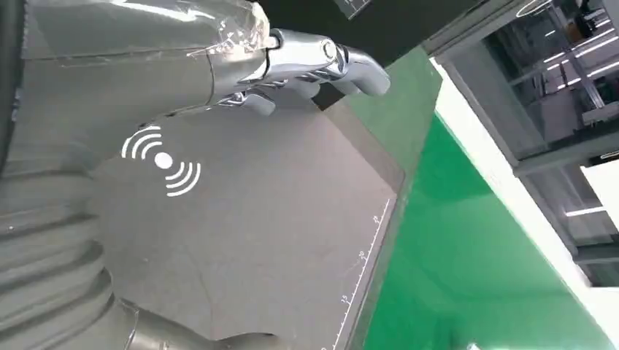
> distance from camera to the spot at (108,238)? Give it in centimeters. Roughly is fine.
Looks like 18 centimeters.
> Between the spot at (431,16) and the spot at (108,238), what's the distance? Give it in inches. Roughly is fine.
Somewhere around 10 inches.
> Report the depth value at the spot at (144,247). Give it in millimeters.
192 millimeters, roughly.
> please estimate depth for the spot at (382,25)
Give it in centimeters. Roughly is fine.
About 25 centimeters.
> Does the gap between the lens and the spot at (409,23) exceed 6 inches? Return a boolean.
true
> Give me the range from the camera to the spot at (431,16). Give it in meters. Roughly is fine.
The depth is 0.23 meters.
